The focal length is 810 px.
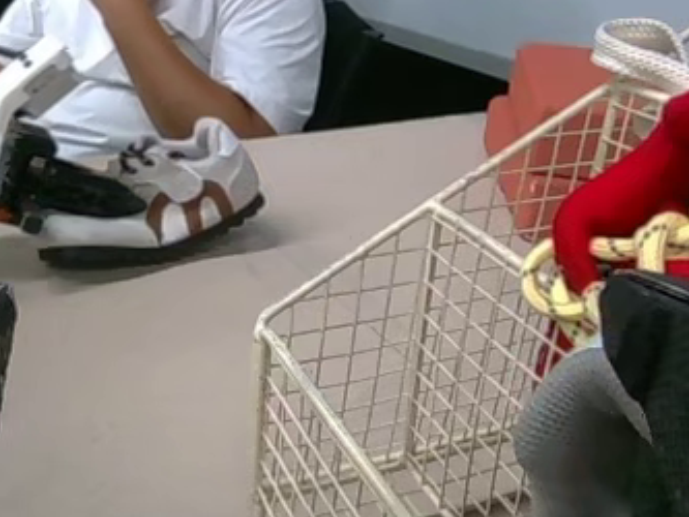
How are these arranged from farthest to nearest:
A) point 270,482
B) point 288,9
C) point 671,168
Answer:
1. point 288,9
2. point 270,482
3. point 671,168

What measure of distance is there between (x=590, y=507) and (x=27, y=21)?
3.109 ft

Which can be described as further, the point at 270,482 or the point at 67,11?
the point at 67,11

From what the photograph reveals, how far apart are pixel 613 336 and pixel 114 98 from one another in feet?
2.731

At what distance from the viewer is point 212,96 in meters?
0.835

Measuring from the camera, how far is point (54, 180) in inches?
18.45

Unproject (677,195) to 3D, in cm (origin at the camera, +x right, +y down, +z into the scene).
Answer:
(7.8, -1.5, 20.1)

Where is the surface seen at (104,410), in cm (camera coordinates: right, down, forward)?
(-11.4, 7.2, 37.6)

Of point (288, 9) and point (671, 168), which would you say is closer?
point (671, 168)

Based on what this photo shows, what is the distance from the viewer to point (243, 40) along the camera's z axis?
2.833 feet

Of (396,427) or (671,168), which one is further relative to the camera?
(396,427)

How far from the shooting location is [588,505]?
0.140m

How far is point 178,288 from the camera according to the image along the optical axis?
0.484 m

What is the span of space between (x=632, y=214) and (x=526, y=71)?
49.2cm

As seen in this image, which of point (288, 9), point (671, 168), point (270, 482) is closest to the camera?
point (671, 168)

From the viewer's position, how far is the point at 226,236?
1.806 feet

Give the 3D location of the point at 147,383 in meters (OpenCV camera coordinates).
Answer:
(-0.099, 0.062, 0.397)

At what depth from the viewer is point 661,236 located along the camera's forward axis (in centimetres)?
19.3

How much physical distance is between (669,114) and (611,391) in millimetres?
98

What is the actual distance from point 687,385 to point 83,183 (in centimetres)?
43.7

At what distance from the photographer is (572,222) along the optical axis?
0.209 metres

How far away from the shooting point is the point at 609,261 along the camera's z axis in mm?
206

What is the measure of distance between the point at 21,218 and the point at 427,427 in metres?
0.269
